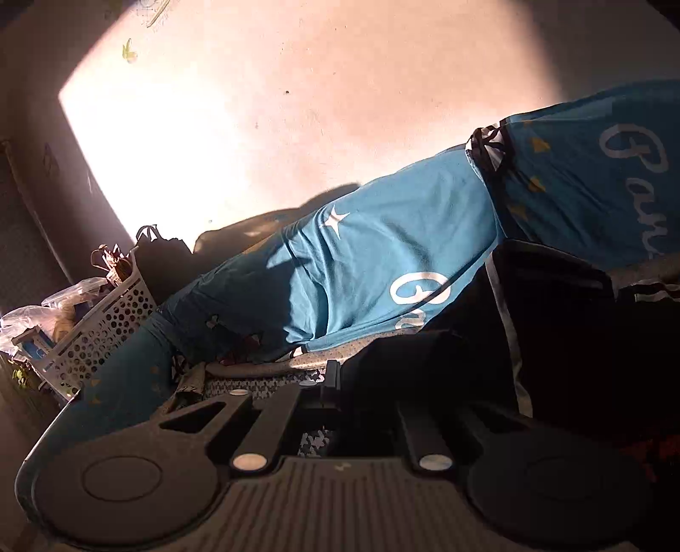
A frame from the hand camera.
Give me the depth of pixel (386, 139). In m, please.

0.376 m

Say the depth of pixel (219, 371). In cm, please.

57.6 cm

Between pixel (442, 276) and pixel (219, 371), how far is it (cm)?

45.6 cm

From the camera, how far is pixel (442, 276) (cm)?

33.8 cm

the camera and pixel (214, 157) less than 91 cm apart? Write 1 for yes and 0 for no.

1

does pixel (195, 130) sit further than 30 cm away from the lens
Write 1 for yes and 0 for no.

1

